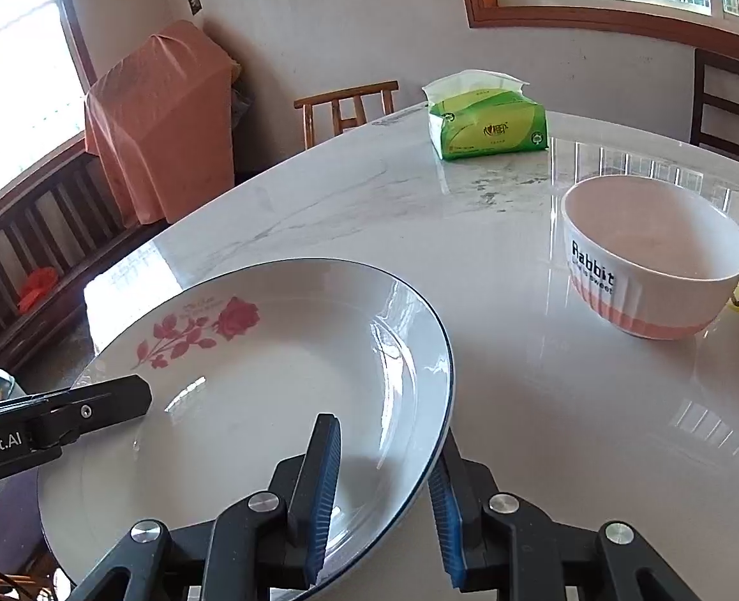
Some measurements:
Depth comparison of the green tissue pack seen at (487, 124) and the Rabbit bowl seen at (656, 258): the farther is the green tissue pack.
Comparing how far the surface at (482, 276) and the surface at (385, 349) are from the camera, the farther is the surface at (482, 276).
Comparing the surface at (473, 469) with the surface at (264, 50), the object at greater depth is the surface at (264, 50).
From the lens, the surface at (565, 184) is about 338 mm away.
